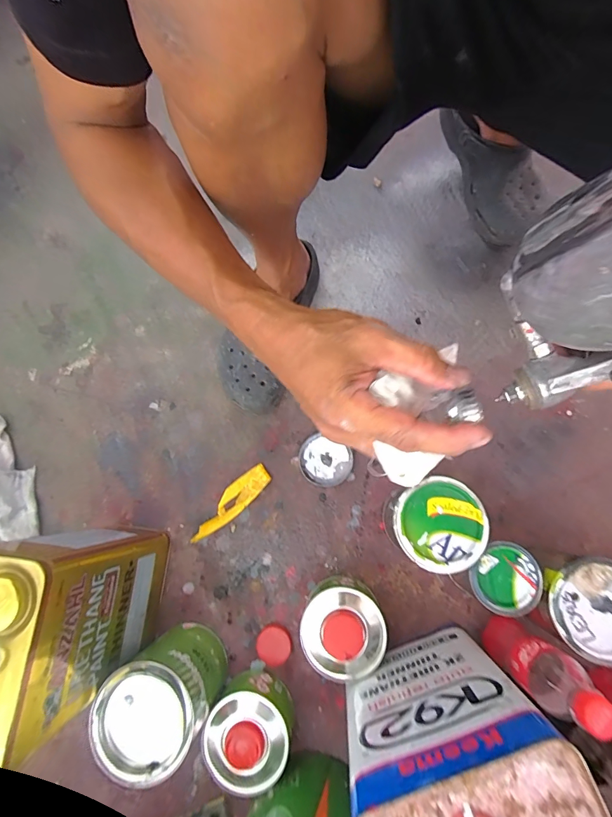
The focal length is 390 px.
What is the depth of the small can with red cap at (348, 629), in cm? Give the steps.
Opposite edges: (343, 577), (343, 683)
Actual size across the view ≈ 13.3 cm
Apparent size = 683 - 577 = 106 px
Distance from the camera = focal length * actual size / apparent size = 390 * 13.3 / 106 = 48.9 cm
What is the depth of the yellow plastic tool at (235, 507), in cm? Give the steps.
Opposite edges: (191, 541), (266, 469)
Actual size across the view ≈ 15.0 cm
Apparent size = sqrt((266 - 191)^2 + (541 - 469)^2) = 104 px
Distance from the camera = focal length * actual size / apparent size = 390 * 15.0 / 104 = 56.2 cm
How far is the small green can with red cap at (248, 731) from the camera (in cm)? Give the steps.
Opposite edges: (252, 664), (252, 798)
Actual size across the view ≈ 16.1 cm
Apparent size = 798 - 664 = 134 px
Distance from the camera = focal length * actual size / apparent size = 390 * 16.1 / 134 = 46.9 cm
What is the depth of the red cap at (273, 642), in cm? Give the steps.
Opposite edges: (273, 623), (273, 668)
Actual size across the view ≈ 6.0 cm
Apparent size = 668 - 623 = 45 px
Distance from the camera = focal length * actual size / apparent size = 390 * 6.0 / 45 = 52.0 cm
